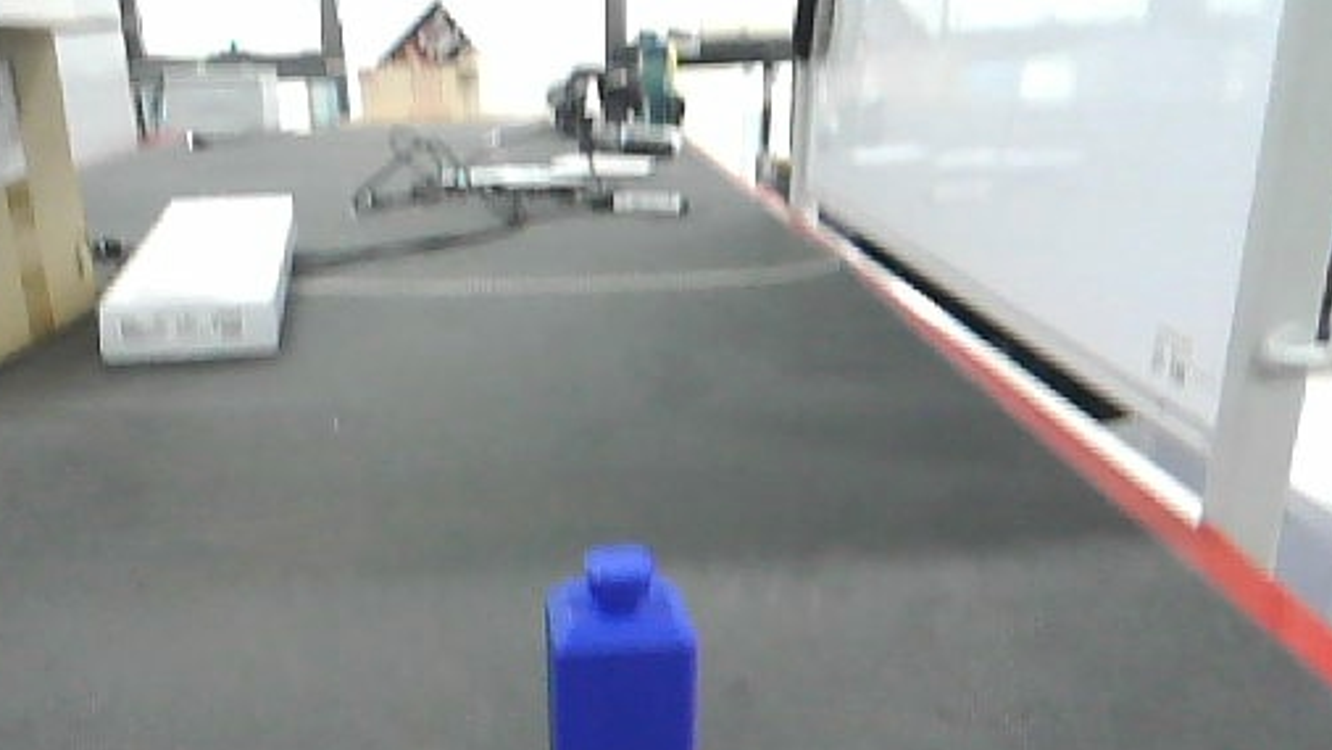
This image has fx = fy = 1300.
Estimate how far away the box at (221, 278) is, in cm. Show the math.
Actual size ~ 15.0 cm
Opposite edges: (119, 278), (288, 278)
Size in the image = 288 - 119 = 169 px
Depth = focal length * actual size / size in the image = 1300 * 15.0 / 169 = 115.4 cm
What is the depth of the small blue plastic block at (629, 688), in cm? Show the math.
Actual size ~ 4.7 cm
Opposite edges: (548, 688), (693, 688)
Size in the image = 693 - 548 = 145 px
Depth = focal length * actual size / size in the image = 1300 * 4.7 / 145 = 42.1 cm
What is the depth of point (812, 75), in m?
1.684
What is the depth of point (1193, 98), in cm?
71.4
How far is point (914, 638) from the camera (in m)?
0.579
